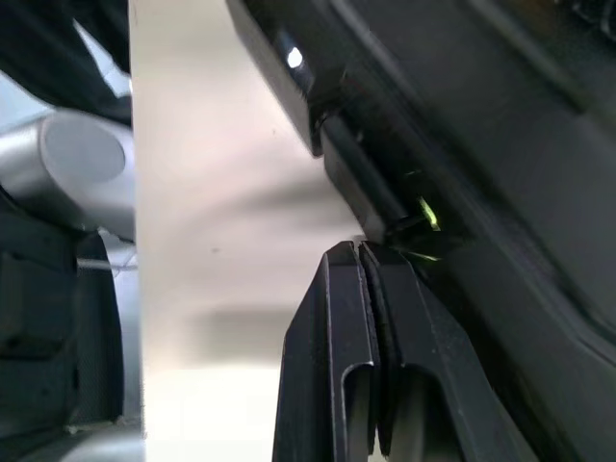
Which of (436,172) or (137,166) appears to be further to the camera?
(137,166)

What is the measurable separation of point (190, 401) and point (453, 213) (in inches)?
3.25

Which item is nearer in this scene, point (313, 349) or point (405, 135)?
point (313, 349)

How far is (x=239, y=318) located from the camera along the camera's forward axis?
0.11 m

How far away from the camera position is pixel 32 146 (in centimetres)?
27.1

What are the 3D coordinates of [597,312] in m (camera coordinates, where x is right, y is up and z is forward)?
(0.050, -0.014, 0.063)

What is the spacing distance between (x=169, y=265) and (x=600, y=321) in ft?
0.35

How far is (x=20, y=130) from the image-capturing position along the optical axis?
0.917 feet

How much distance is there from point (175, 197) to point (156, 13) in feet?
0.30

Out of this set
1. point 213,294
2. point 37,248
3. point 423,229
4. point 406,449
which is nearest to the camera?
point 406,449

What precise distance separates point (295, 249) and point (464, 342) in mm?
59

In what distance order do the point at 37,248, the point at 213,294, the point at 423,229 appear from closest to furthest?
the point at 423,229, the point at 213,294, the point at 37,248

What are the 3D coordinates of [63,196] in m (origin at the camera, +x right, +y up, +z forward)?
(-0.177, 0.024, 0.275)

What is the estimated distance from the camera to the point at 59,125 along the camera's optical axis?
28.7 cm

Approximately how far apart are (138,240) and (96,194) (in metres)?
0.20

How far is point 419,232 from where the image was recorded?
0.276ft

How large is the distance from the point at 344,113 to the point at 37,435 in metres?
0.27

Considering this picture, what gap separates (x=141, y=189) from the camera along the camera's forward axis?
0.13 m

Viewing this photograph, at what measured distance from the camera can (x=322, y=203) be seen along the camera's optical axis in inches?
4.57

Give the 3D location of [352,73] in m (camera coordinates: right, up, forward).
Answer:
(0.012, 0.038, 0.091)

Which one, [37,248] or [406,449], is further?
[37,248]

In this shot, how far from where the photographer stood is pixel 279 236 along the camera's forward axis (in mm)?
115

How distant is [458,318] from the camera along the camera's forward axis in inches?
3.02
